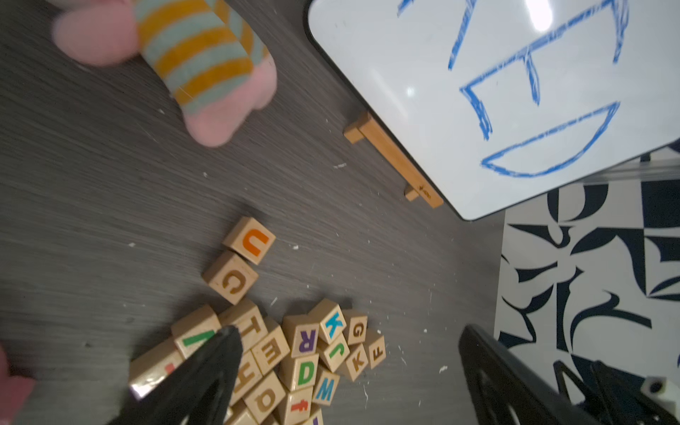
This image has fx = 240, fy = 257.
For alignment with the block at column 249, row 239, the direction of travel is left.
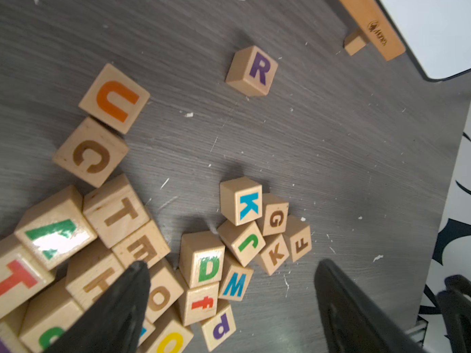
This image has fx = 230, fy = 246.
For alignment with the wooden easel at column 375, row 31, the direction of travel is right.
